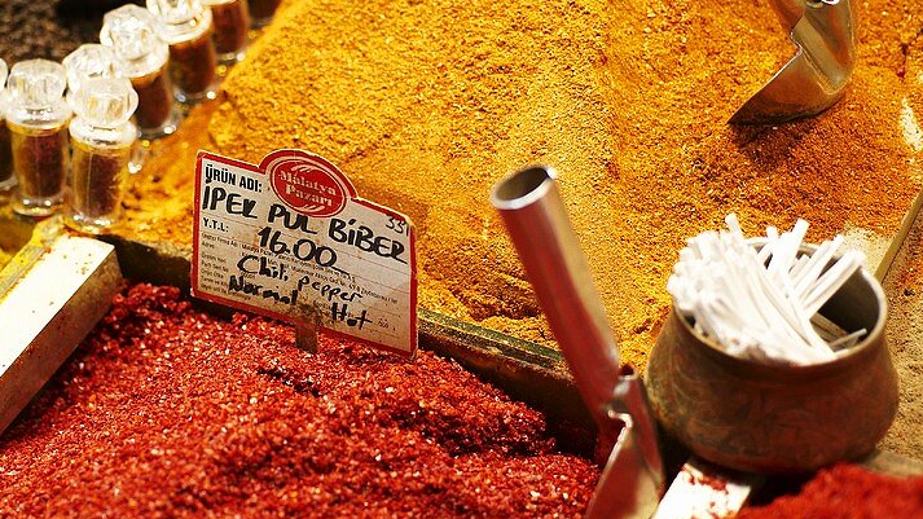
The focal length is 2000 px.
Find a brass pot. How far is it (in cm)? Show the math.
Pixel: (778, 395)
Endpoints: (653, 409), (897, 381)
Size in pixels = √((897 − 653)² + (409 − 381)²) = 246 px
Real size ≈ 14.0 cm
Distance from the camera = focal length × real size / size in pixels = 2000 × 14.0 / 246 = 113.8 cm
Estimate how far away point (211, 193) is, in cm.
128.0
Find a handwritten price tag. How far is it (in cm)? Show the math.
Pixel: (303, 250)
Endpoints: (197, 189), (413, 309)
Size in pixels = √((413 − 197)² + (309 − 189)²) = 247 px
Real size ≈ 15.6 cm
Distance from the camera = focal length × real size / size in pixels = 2000 × 15.6 / 247 = 126.3 cm
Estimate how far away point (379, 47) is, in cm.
149.9
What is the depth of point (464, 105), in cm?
144.1
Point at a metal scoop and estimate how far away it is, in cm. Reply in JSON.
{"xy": [596, 383], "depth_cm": 113.5}
